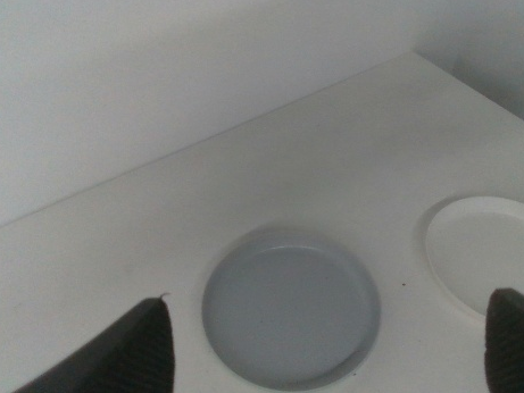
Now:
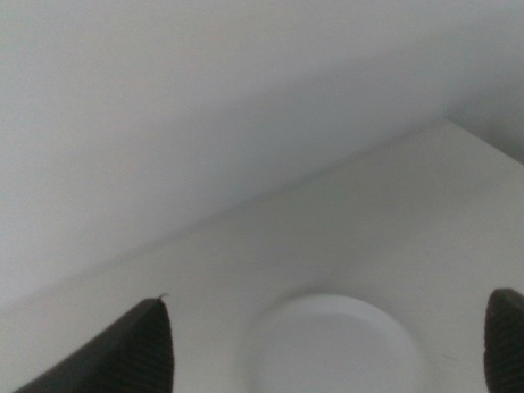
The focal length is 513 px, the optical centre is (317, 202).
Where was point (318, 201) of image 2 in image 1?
[284, 139]
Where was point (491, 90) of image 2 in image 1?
[461, 23]
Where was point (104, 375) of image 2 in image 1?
on the gripper
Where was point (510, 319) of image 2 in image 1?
on the gripper
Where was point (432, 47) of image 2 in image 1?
out of view
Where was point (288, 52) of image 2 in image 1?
out of view
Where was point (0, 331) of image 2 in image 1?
out of view
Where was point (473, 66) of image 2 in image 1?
out of view
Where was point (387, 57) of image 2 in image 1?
out of view
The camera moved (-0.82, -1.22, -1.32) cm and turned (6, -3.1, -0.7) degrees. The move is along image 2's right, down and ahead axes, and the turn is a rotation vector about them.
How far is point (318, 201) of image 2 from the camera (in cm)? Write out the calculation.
In image 1: (284, 139)
Lens distortion: small
With the camera's turn undone = (284, 139) rotated by (-6, 3.1, 0.7) degrees = (312, 193)
Parallax in y = 193 - 201 = -8 px, too small to triangulate
Depth ≈ 77.0 cm
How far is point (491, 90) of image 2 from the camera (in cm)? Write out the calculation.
In image 1: (461, 23)
Lens distortion: small
With the camera's turn undone = (461, 23) rotated by (-6, 3.1, 0.7) degrees = (488, 81)
Parallax in y = 81 - 90 = -9 px, too small to triangulate
Depth ≈ 96.8 cm
